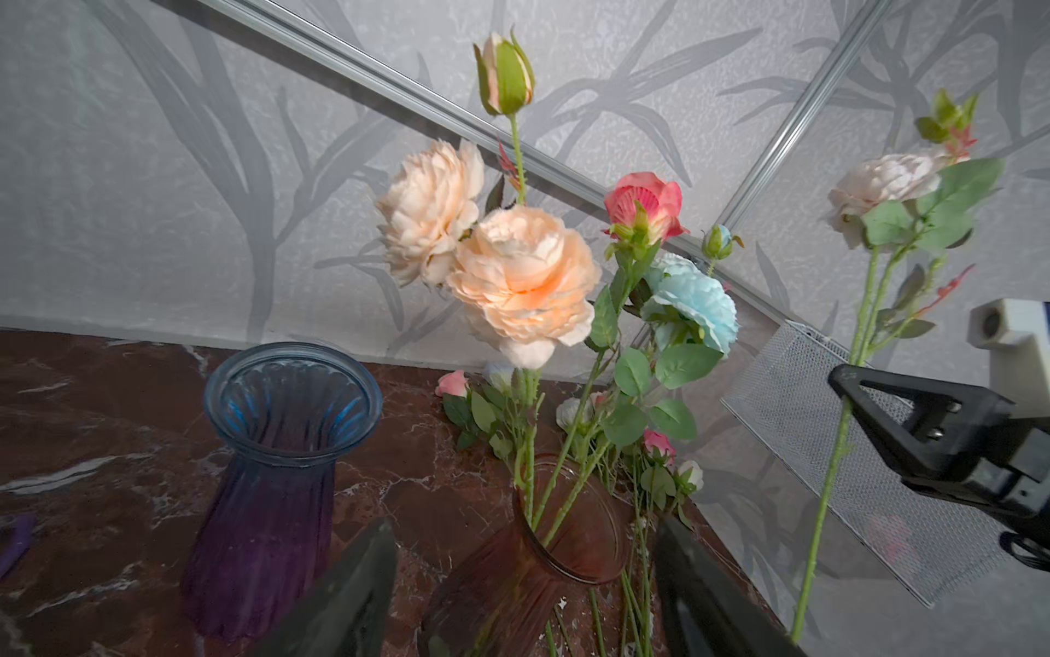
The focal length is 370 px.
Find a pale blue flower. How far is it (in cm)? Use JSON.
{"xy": [687, 290], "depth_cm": 29.1}
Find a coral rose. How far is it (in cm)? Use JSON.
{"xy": [523, 279], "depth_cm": 16.2}
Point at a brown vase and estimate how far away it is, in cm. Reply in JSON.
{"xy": [494, 600], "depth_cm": 29.5}
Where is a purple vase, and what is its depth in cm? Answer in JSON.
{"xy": [293, 400], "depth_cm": 27.8}
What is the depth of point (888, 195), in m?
0.280
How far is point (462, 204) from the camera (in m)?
0.168
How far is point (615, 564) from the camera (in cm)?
26.6
